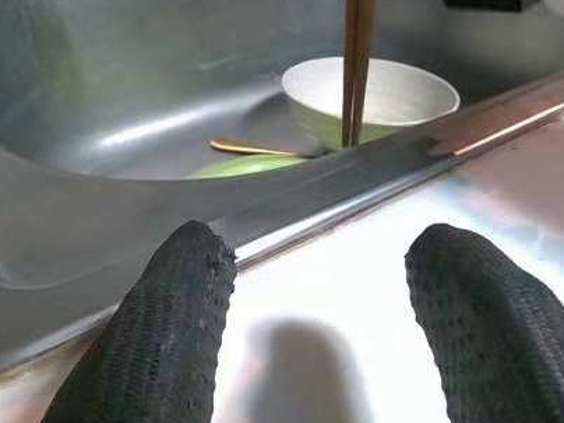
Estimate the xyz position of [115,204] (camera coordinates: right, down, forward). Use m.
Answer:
(-0.054, -0.002, 0.182)

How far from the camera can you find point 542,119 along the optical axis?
0.708 ft

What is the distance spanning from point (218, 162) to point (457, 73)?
258 millimetres

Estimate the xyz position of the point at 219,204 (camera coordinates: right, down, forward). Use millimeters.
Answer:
(-20, -2, 177)

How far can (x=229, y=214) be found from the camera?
0.17m

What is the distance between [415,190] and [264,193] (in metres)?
0.05

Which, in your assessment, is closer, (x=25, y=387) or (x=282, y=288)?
(x=25, y=387)

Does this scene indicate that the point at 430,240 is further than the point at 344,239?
No

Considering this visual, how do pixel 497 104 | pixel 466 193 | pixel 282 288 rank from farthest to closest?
pixel 497 104, pixel 466 193, pixel 282 288

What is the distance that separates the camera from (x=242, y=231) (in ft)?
0.54

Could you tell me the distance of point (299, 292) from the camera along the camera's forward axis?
151mm

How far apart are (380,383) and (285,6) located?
51.8 cm

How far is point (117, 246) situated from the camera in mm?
162

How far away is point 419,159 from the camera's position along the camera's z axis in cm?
19.4

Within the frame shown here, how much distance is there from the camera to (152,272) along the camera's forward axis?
8.6cm

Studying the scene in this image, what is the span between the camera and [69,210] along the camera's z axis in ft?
0.59

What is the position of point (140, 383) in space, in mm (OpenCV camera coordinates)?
(-16, 20, 65)

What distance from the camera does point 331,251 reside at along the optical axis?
0.16 meters

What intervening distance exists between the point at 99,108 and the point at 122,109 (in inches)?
0.92

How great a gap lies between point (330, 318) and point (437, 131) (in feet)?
0.32

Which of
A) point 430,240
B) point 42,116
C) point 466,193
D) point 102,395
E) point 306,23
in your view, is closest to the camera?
point 102,395

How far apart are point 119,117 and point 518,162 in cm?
40.9

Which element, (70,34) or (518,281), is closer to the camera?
(518,281)
